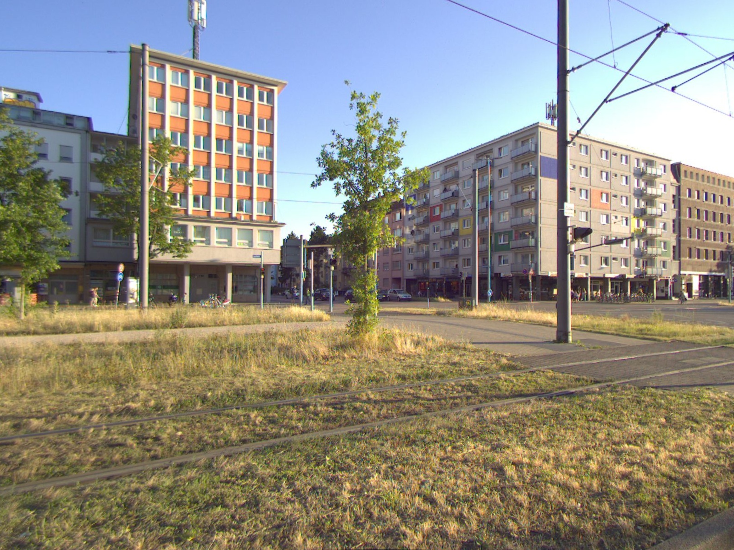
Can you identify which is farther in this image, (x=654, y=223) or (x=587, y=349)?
(x=654, y=223)

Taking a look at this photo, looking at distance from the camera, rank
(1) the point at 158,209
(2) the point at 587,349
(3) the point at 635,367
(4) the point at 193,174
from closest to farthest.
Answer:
1. (3) the point at 635,367
2. (2) the point at 587,349
3. (1) the point at 158,209
4. (4) the point at 193,174

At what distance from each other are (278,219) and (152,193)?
39.8ft

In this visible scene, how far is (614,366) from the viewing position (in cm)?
803

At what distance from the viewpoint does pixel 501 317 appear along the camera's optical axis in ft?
57.1

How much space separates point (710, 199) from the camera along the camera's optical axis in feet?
243

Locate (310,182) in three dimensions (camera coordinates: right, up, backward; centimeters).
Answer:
(-124, 196, -1003)

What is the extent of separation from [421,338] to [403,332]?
1.02m

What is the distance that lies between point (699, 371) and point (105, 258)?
5077 cm

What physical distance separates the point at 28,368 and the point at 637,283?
7721 cm

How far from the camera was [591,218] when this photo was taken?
59274 mm

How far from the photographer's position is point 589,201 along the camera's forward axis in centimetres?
5902

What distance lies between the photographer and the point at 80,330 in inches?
541

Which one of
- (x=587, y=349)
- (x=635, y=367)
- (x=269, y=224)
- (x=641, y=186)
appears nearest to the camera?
(x=635, y=367)

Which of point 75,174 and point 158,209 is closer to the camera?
point 158,209

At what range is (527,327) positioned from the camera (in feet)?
46.3

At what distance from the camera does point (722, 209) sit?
7635 centimetres

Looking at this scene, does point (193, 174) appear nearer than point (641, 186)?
Yes

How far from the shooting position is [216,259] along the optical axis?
4729 centimetres

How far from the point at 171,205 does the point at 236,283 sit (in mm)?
12190

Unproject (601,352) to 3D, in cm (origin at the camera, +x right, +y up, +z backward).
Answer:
(514, -164, -971)

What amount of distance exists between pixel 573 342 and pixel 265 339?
772 cm

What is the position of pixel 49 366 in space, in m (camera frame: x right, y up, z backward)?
(-5.83, -1.62, -8.52)
